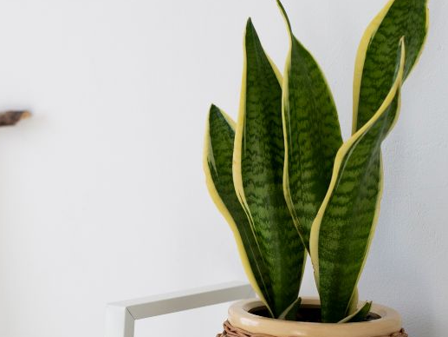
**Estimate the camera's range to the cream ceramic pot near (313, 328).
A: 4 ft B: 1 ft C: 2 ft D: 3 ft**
A

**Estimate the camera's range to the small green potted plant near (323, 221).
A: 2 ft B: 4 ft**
B

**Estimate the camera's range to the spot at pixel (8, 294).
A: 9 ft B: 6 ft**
B

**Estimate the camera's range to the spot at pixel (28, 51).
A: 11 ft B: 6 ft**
B

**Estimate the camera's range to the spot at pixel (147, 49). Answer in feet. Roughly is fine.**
5 ft

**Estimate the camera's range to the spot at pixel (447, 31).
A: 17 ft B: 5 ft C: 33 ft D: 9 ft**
B

